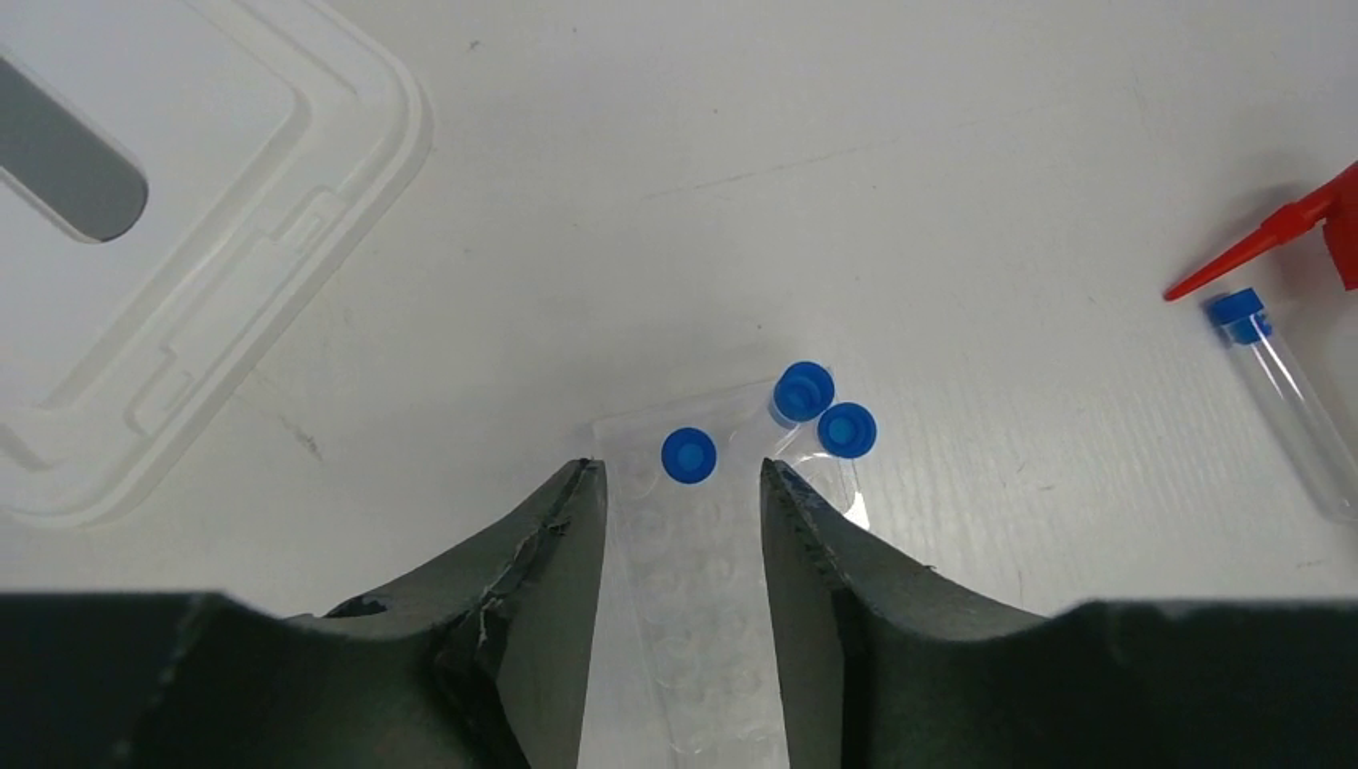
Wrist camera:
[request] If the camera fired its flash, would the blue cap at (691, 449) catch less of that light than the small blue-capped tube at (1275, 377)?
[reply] no
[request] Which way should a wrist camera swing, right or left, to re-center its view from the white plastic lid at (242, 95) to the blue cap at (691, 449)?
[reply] right
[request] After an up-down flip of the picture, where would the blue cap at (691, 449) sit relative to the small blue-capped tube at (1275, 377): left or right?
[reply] left
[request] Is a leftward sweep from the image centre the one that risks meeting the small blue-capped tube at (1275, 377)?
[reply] no
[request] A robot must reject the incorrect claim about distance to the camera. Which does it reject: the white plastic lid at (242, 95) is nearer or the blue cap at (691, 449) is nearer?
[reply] the white plastic lid is nearer
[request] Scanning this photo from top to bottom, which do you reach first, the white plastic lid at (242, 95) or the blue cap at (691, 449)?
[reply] the white plastic lid
